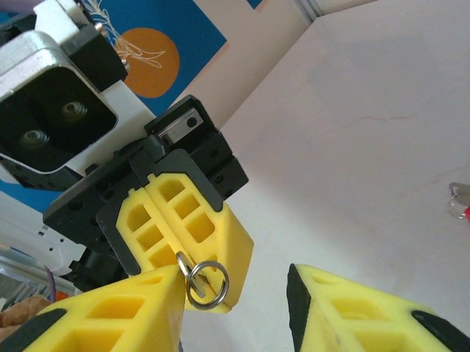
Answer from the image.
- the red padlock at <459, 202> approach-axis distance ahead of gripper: 15.3 cm.
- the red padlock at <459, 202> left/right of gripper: Right.
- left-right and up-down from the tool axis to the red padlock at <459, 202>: Right: 20.1 cm / down: 6.5 cm.
